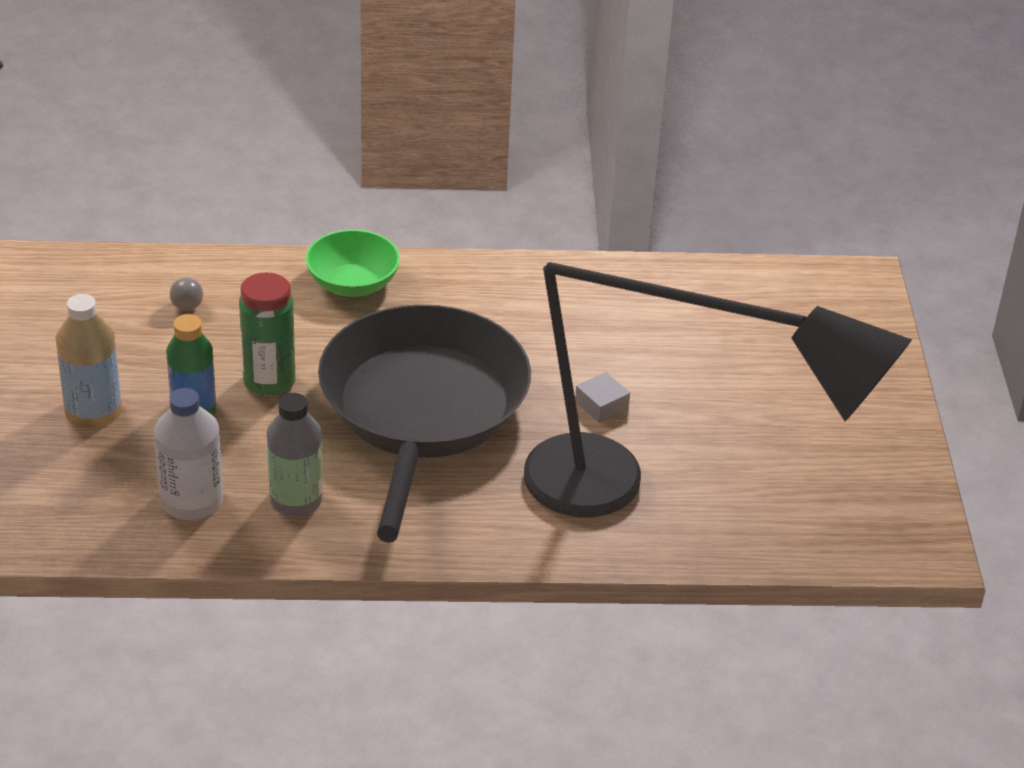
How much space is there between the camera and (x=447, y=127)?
13.395ft

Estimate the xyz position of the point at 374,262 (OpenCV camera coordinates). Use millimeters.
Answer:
(-168, -148, 2651)

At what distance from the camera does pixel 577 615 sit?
334.0 cm

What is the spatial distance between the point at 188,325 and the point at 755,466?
64.3 centimetres

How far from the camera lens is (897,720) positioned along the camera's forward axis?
320.4cm

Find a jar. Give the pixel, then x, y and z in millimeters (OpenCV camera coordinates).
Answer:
(267, 334), at (-270, -55, 2402)

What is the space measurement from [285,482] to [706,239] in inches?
76.24

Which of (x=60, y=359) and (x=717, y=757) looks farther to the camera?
(x=717, y=757)

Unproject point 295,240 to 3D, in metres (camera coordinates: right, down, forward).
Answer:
(-0.402, -0.267, 4.037)

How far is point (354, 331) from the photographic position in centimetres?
250.3

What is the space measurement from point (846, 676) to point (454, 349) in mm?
1043

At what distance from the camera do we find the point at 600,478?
236.0 centimetres

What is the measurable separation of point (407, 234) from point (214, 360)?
158.1 cm

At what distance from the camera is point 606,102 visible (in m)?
3.936

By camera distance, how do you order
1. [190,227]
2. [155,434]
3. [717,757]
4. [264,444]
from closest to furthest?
[155,434]
[264,444]
[717,757]
[190,227]

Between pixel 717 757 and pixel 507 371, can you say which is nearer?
pixel 507 371

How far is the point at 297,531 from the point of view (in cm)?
230.4

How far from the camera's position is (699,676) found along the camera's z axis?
3255 mm

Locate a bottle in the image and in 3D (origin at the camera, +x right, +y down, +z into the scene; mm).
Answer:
(188, 458), at (-336, 77, 2254)
